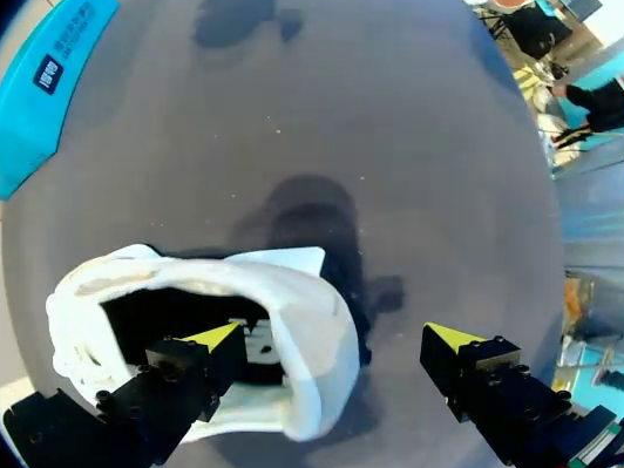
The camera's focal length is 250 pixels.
Estimate how far from the lens the spot at pixel <157, 229> is.

7.3 inches

Measure how far the spot at pixel <465, 120> and the spot at pixel <414, 310> are from each other.

7.4 inches

Give the depth of the spot at pixel <499, 250> relative to the camera.

7.3 inches

What's the camera depth reading for the spot at pixel <204, 104>?

7.5 inches

